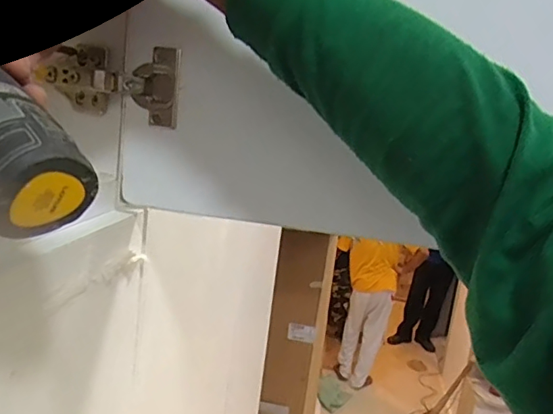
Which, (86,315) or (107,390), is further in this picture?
(107,390)

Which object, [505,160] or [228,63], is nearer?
[505,160]

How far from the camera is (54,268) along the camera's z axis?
0.334 m

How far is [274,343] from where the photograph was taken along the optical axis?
223.1cm

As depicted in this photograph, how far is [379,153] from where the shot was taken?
0.299 meters

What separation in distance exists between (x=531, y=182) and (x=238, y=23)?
0.185 metres

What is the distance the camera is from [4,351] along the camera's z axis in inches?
11.69

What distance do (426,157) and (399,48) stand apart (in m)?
0.060

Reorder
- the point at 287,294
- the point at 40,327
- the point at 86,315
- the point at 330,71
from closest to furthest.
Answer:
the point at 330,71, the point at 40,327, the point at 86,315, the point at 287,294

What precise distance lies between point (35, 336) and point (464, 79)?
295mm

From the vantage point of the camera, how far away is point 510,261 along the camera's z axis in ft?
0.869

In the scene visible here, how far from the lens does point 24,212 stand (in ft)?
0.687

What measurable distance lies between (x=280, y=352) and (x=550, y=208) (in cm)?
208.5

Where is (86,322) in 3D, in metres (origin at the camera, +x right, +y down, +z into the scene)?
(-0.144, 0.087, 0.388)

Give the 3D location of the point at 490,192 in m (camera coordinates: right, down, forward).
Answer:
(0.109, -0.008, 0.265)

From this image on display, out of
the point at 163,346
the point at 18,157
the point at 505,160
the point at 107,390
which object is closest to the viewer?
the point at 18,157

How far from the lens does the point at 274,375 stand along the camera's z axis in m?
2.252

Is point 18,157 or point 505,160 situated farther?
point 505,160

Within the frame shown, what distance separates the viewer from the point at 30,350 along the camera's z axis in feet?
1.050

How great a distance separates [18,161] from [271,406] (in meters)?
2.232

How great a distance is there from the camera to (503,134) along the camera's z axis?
262 millimetres

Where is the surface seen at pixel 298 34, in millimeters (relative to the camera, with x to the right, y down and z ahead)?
(12, -96, 289)

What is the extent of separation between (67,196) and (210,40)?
0.221 m
